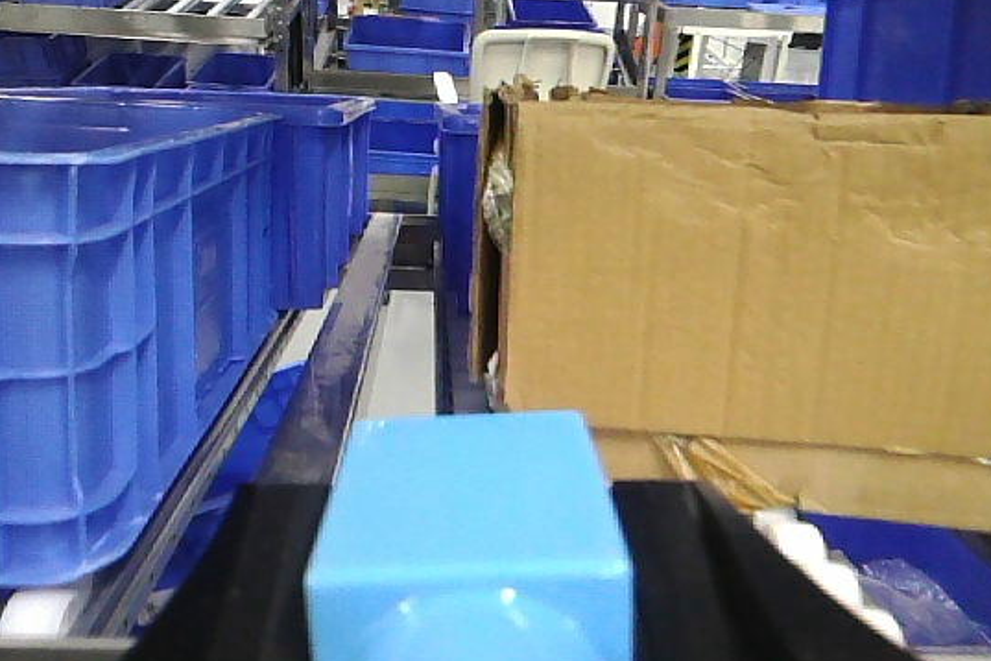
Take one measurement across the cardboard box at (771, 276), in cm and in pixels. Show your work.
Physical span ≈ 17.6 cm
Edges: (763, 472), (779, 107)
Span in the image = √((779 − 763)² + (472 − 107)²) = 365 px
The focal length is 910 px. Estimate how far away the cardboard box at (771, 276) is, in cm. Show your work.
Distance = focal length × physical span / span in the image = 910 × 17.6 / 365 = 43.9 cm
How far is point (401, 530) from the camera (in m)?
0.089
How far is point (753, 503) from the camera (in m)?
0.456
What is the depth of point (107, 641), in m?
0.294
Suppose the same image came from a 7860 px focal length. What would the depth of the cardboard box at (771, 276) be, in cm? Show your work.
Distance = focal length × physical span / span in the image = 7860 × 17.6 / 365 = 379.0 cm
